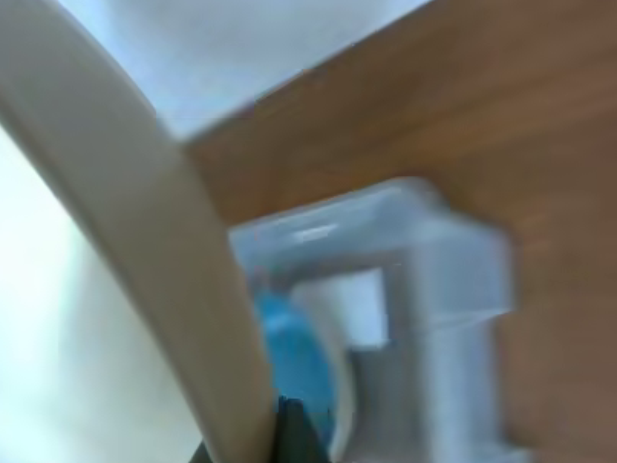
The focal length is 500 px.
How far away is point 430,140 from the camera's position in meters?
0.47

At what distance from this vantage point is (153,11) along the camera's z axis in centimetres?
46.0

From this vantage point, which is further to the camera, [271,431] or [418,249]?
[418,249]

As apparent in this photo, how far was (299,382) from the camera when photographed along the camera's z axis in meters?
0.48

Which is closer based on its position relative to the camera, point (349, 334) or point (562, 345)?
point (562, 345)

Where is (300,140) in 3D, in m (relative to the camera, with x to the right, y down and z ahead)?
(-0.011, -0.106, 0.584)

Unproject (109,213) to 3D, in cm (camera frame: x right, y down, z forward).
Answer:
(-2.6, -0.2, 6.2)

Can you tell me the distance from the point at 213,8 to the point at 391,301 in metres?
0.32

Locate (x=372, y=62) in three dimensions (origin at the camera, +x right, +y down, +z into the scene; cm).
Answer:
(6.3, -17.1, 51.9)

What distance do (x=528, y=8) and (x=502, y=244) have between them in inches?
7.33

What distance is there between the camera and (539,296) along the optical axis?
0.39m

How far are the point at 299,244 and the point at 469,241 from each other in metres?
0.20

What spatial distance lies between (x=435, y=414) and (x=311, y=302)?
6.76 inches

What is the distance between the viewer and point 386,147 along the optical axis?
49.8 centimetres

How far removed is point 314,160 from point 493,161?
0.664 ft

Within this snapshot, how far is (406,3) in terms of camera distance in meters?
0.48

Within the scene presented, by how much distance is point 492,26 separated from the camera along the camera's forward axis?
43.4cm

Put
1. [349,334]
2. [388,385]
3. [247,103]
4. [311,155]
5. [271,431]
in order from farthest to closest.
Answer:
[247,103], [311,155], [349,334], [388,385], [271,431]

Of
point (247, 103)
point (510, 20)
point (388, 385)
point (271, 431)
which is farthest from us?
point (247, 103)

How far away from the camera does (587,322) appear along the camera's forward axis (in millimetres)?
369

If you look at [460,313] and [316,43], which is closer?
[460,313]

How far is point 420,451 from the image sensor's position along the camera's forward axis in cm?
44.6

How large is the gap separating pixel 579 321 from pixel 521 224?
0.08 metres
